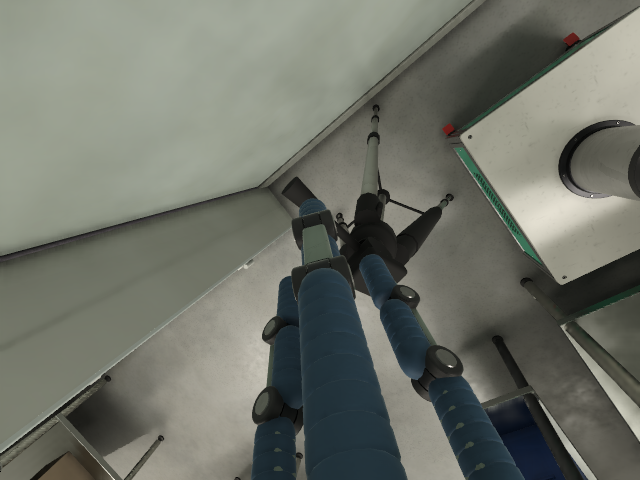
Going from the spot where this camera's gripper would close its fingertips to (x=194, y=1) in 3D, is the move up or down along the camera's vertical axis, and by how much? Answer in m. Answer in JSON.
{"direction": "up", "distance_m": 0.235}

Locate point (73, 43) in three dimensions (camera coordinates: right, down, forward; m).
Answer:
(-0.195, -0.155, 0.238)

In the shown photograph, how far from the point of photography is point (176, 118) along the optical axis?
1.391 feet

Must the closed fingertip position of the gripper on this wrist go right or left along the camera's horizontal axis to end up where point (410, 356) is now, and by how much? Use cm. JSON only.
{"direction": "right", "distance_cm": 3.2}

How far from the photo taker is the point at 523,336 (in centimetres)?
128.2

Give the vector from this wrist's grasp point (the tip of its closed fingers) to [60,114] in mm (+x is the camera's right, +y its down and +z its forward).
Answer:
(-253, -136, 113)

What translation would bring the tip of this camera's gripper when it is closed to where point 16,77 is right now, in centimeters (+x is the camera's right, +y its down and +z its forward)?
(-23.8, -14.1, 5.6)

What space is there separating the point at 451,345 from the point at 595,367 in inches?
20.25

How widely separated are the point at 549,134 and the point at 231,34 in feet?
2.75

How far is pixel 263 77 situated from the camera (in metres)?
0.49

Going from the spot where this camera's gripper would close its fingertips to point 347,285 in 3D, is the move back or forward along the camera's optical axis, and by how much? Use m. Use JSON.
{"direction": "back", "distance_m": 0.090}

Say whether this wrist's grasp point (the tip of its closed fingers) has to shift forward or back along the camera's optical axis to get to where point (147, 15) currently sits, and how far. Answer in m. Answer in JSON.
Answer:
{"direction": "forward", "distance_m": 0.083}

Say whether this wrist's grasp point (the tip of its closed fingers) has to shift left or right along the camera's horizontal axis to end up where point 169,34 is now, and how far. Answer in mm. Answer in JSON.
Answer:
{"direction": "left", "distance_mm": 150}

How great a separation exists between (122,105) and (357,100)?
0.90 m

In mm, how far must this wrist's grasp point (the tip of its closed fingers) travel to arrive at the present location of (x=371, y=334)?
1364

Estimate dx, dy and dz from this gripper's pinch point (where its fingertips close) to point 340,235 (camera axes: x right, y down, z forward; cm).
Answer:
(1.4, -1.9, 9.6)

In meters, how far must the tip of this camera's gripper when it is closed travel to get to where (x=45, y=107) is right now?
0.30

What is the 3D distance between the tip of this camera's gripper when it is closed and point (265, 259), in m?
1.31

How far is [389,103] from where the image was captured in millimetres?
1148

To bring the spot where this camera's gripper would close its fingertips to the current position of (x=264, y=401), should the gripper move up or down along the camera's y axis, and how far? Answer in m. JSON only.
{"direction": "down", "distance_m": 0.050}
